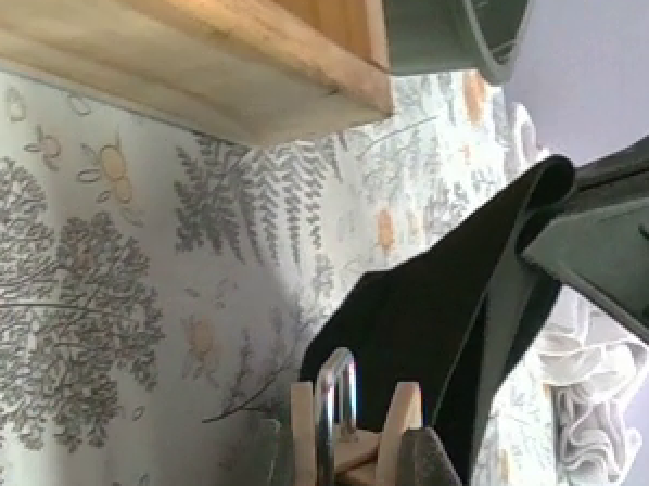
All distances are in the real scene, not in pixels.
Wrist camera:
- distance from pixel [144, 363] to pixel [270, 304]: 8.0 centimeters
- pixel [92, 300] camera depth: 23.8 centimeters
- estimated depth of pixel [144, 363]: 25.3 centimeters
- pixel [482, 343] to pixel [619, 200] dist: 5.0 centimeters
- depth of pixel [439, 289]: 22.5 centimeters
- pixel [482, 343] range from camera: 21.9 centimeters
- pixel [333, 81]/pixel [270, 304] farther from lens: pixel [270, 304]
